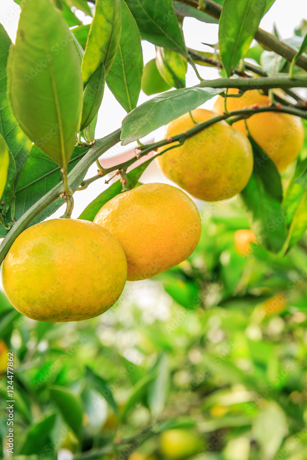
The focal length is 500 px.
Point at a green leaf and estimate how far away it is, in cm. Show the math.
Pixel: (264, 201)
Edge pixels: (251, 137), (272, 251)
Apparent size = sqrt((272 - 251)^2 + (251 - 137)^2) = 116 px
Real size: about 9.3 cm
Distance from the camera = focal length * real size / apparent size = 500 * 9.3 / 116 = 40.1 cm
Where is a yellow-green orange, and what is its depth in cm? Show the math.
Pixel: (152, 227)
Edge pixels: (100, 209), (197, 243)
Apparent size = sqrt((197 - 100)^2 + (243 - 209)^2) = 103 px
Real size: about 5.8 cm
Distance from the camera = focal length * real size / apparent size = 500 * 5.8 / 103 = 28.2 cm
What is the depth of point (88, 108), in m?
0.269
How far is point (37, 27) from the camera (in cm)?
21.5
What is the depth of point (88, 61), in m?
0.266
